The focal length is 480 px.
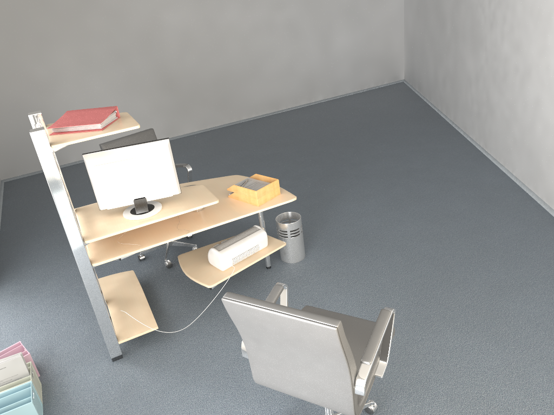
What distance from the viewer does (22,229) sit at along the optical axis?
5.14 meters

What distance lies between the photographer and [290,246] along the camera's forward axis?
3.86 meters

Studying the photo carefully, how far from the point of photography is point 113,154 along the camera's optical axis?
2.89 m

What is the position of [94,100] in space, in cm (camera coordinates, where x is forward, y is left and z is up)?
(679, 258, 152)

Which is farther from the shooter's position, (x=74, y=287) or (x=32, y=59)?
(x=32, y=59)

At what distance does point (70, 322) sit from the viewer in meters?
3.57

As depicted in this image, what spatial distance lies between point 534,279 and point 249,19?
225 inches

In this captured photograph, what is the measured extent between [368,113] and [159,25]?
3.35m

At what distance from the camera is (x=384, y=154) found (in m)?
5.83

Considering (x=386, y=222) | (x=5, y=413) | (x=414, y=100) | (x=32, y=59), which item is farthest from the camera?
(x=414, y=100)

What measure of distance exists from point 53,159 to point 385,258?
8.25 ft

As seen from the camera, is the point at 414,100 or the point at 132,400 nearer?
the point at 132,400

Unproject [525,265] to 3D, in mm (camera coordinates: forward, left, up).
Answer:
(3526, -1823, -427)

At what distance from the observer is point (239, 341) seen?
10.4 ft

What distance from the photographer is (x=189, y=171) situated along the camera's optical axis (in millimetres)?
4024

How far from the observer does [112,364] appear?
3.11m

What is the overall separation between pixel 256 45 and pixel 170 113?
5.68 ft

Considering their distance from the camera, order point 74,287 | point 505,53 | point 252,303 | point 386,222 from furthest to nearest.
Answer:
point 505,53
point 386,222
point 74,287
point 252,303

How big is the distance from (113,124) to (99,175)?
342 mm

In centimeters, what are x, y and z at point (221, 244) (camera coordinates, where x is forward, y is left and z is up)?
(347, 40, -27)

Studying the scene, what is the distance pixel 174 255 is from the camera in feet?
14.0

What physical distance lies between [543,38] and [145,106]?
522 cm

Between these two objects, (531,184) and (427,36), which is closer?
(531,184)
